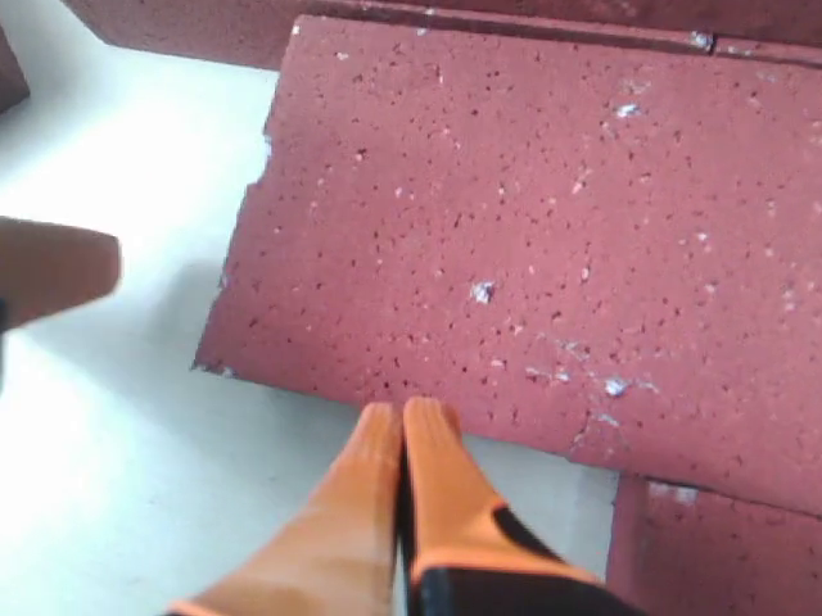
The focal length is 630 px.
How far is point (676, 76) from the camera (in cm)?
18.4
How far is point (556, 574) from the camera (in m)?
0.067
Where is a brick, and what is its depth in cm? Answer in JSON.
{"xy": [632, 191], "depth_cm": 17.8}
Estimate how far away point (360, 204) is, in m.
0.191
